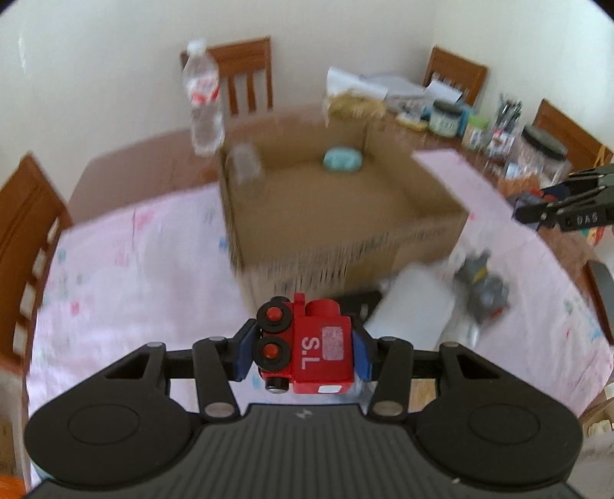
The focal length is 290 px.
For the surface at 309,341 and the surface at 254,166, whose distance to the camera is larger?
surface at 254,166
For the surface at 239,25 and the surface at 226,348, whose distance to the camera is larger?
surface at 239,25
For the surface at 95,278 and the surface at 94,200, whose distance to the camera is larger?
surface at 94,200
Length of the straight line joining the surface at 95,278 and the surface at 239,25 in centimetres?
117.6
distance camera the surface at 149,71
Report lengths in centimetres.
90.0
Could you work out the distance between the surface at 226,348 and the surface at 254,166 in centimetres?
29.2
